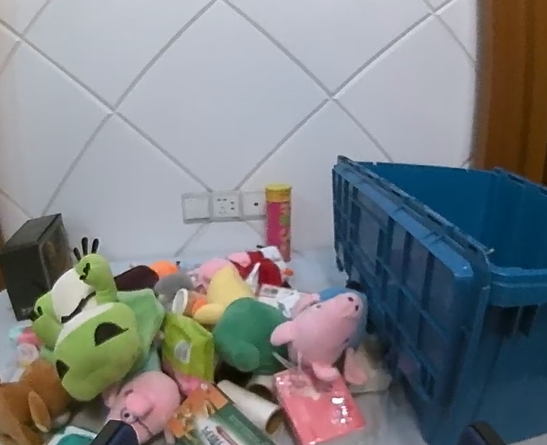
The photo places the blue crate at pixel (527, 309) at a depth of 0.305 m.
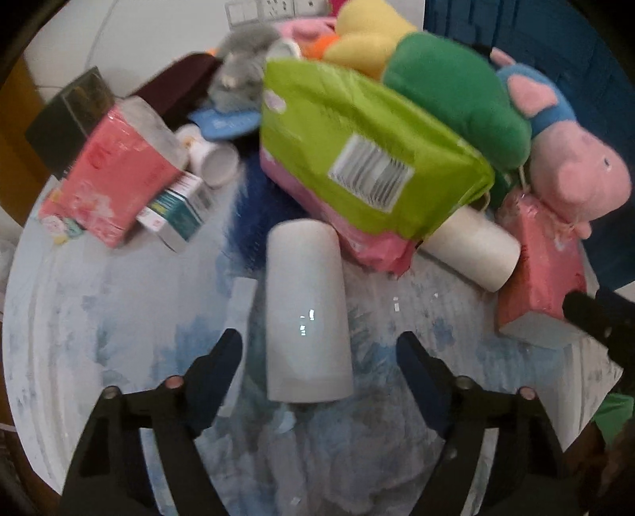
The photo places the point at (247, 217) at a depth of 0.186 m.
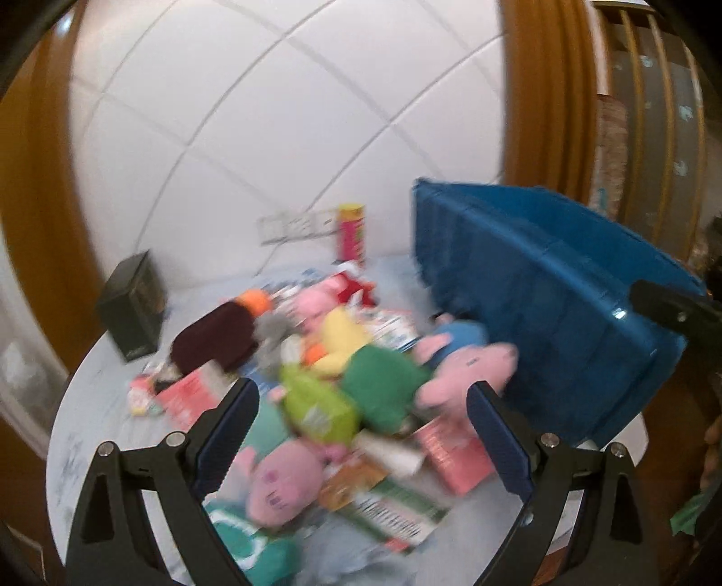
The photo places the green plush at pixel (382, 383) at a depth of 0.343 m.
